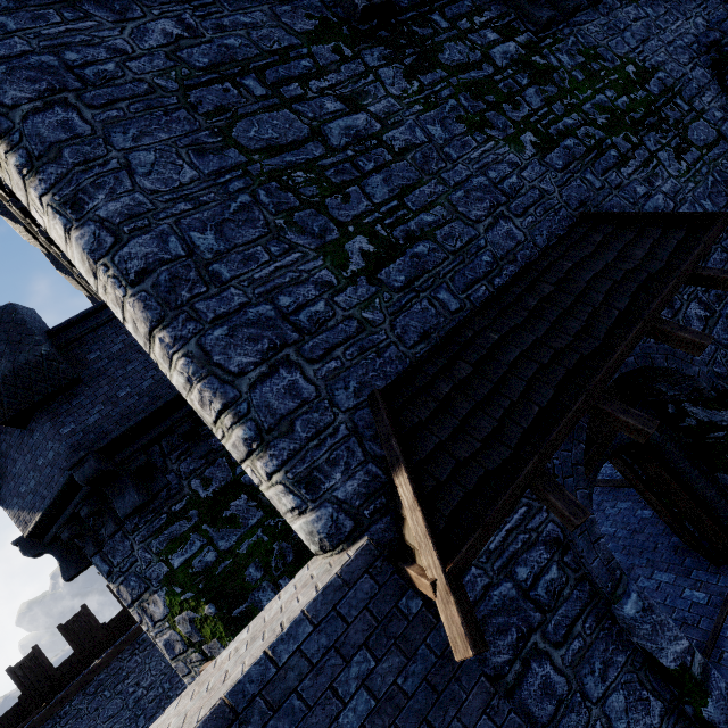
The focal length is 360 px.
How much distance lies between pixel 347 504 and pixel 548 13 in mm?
8467

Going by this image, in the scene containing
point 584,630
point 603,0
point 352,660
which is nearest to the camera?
point 352,660

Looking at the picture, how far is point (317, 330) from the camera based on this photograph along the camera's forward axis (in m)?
3.79

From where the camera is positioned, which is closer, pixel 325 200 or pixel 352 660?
pixel 352 660

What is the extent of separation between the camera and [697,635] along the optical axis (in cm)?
515

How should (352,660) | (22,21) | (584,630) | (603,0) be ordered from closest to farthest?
(352,660), (584,630), (22,21), (603,0)

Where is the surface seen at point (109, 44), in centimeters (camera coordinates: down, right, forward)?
(-366, -291, 417)

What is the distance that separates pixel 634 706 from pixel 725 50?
11872 mm

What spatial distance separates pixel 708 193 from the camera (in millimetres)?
6250

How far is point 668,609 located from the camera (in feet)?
18.7

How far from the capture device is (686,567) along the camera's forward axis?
604 cm

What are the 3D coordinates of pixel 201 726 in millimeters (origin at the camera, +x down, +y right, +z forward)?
(2580, -1154, 2592)

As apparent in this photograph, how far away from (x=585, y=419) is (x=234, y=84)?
18.9ft

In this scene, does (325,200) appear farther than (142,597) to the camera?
No

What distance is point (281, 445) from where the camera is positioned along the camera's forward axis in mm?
3455

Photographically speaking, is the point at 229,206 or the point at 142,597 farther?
the point at 142,597

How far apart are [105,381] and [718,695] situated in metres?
9.63

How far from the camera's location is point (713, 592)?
5449mm

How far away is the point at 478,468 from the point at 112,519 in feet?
25.0

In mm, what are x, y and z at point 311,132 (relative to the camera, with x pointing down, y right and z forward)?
(-2877, -657, 4523)

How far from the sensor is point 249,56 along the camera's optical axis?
464 cm

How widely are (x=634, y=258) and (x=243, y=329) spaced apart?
15.5 feet

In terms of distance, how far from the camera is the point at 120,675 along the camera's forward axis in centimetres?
1381
